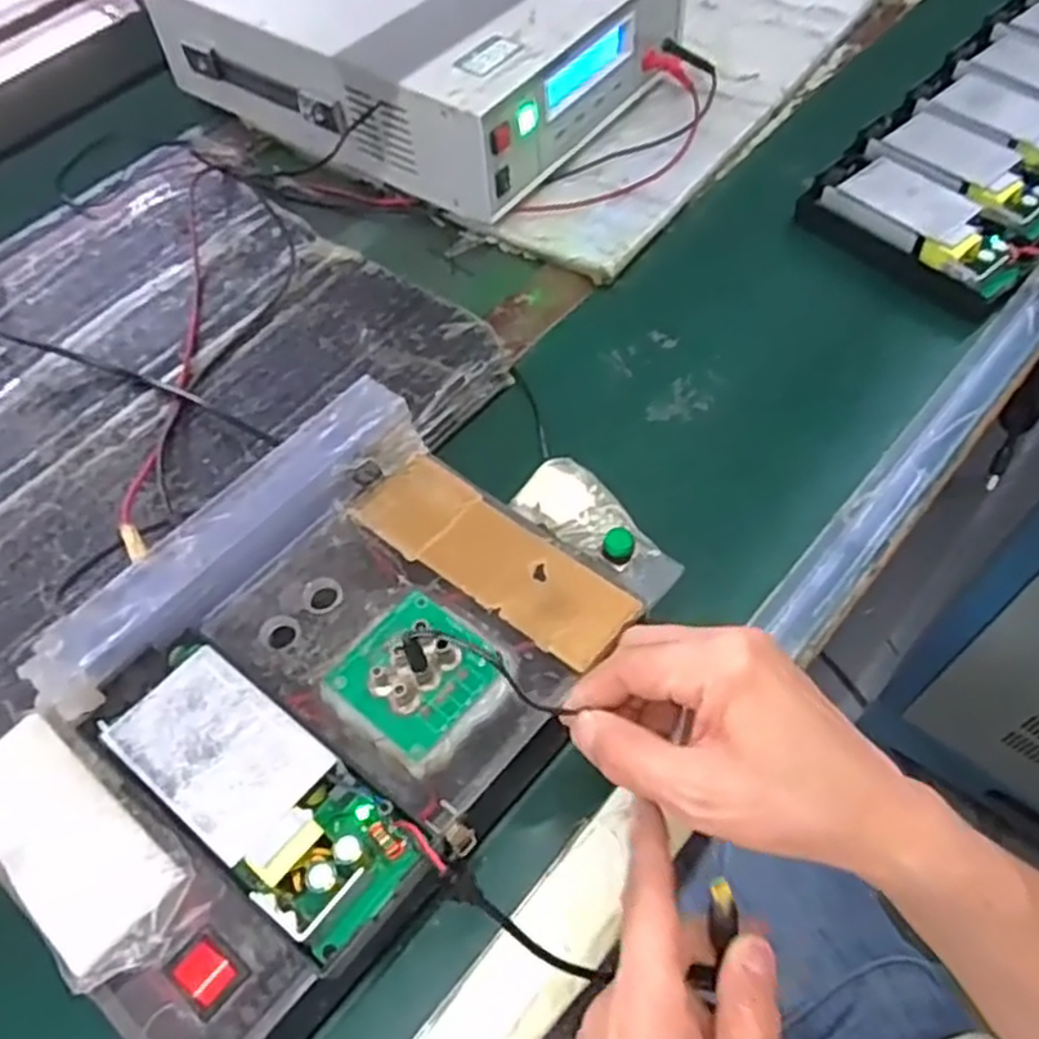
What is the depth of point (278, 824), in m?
0.35
